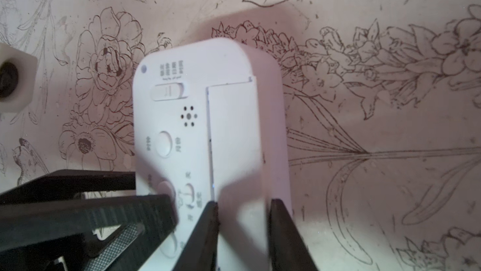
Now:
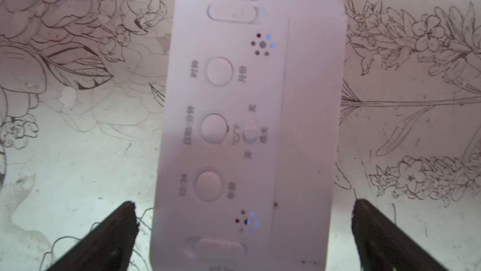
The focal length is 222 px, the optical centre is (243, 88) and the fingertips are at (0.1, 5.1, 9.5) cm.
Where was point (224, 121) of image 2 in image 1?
[171, 187]
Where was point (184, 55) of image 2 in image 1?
[141, 133]
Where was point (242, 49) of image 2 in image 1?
[175, 123]
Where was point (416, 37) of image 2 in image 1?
[442, 56]
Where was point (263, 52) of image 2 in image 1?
[190, 123]
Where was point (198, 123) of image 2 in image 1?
[155, 189]
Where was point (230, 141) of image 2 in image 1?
[177, 205]
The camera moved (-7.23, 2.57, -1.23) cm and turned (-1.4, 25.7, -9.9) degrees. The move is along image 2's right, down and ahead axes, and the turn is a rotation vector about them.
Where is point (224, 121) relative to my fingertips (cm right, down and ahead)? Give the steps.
Same point in image 1: (171, 187)
Lens distortion: small
With the camera's turn undone = (171, 187) rotated by (1.4, -25.7, 9.9) degrees = (9, 184)
Shift in x = 9 − 224 = -215 px
Pixels from centre = 9 − 243 = -234 px
Depth = (focal length × move right − pixels from centre × move ahead) ÷ shift = (222 × (-7.23) − (-234) × (-1.23)) ÷ (-215) = (-1605.06 − 287.82) ÷ (-215) = -1892.88 ÷ (-215) = 8.8 cm
Right of the camera = (x − centre x) × depth ÷ focal length = (224 − 243) × 8.8 ÷ 222 = -0.8 cm
Down from the camera = (y − centre y) × depth ÷ focal length = (121 − 88) × 8.8 ÷ 222 = 1.3 cm
From the fingertips = (right, down, depth) − fingertips = (-0.8, 1.3, 8.8) − (0.1, 5.1, 9.5) = (-0.9, -3.8, -0.7) cm
Between the fingers? no
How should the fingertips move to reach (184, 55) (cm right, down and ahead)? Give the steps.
Same point in image 1: (141, 133)
Lens distortion: small
With the camera's turn undone = (141, 133) rotated by (1.4, -25.7, 9.9) degrees = (-34, 108)
Shift in x = -34 − 184 = -218 px
Pixels from centre = -34 − 243 = -277 px
Depth = (focal length × move right − pixels from centre × move ahead) ÷ shift = (222 × (-7.23) − (-277) × (-1.23)) ÷ (-218) = (-1605.06 − 340.71) ÷ (-218) = -1945.77 ÷ (-218) = 8.9 cm
Right of the camera = (x − centre x) × depth ÷ focal length = (184 − 243) × 8.9 ÷ 222 = -2.4 cm
Down from the camera = (y − centre y) × depth ÷ focal length = (55 − 88) × 8.9 ÷ 222 = -1.3 cm
From the fingertips = (right, down, depth) − fingertips = (-2.4, -1.3, 8.9) − (0.1, 5.1, 9.5) = (-2.5, -6.4, -0.6) cm
Between the fingers? no
